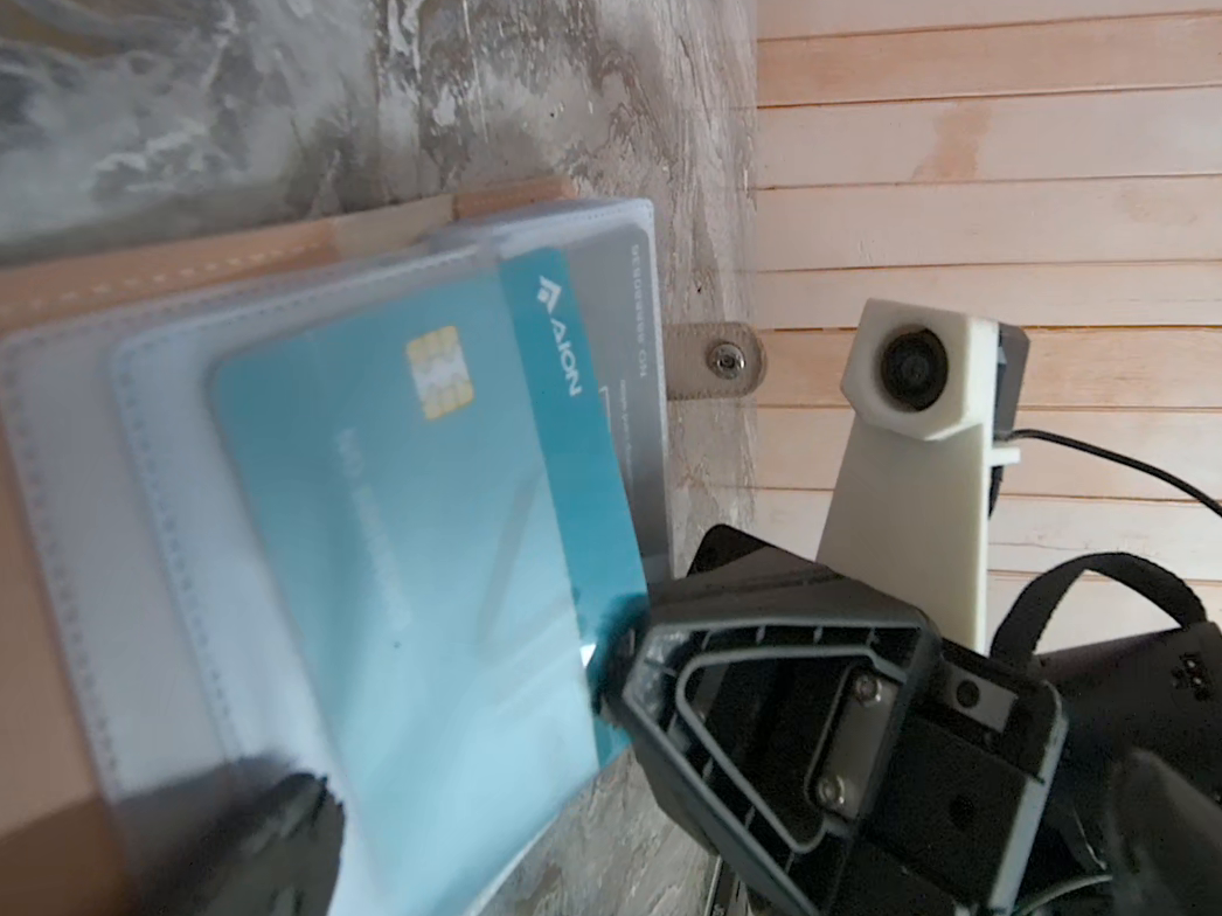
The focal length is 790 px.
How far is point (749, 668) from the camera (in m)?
0.18
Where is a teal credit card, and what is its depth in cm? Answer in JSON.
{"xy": [415, 428], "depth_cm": 10.6}
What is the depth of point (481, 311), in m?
0.12
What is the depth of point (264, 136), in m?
0.10
